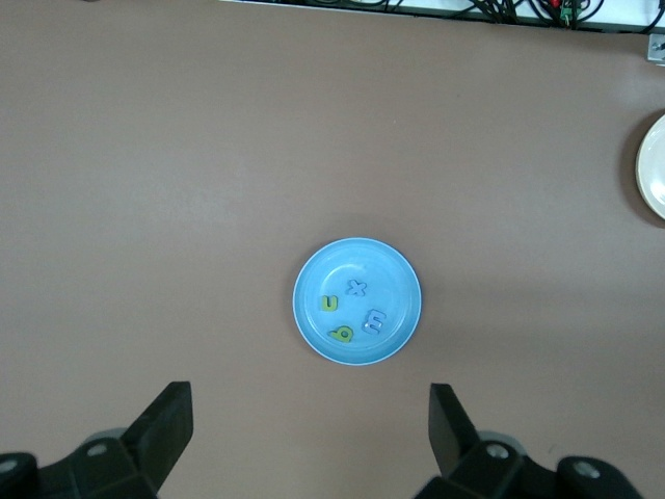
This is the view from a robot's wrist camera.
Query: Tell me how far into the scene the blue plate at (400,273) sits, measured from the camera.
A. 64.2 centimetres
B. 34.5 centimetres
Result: A
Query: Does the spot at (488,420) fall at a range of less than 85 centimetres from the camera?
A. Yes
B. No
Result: A
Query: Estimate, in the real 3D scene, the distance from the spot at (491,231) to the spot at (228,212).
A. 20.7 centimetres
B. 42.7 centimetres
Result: B
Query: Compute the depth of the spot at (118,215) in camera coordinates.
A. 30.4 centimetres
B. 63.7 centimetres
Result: B
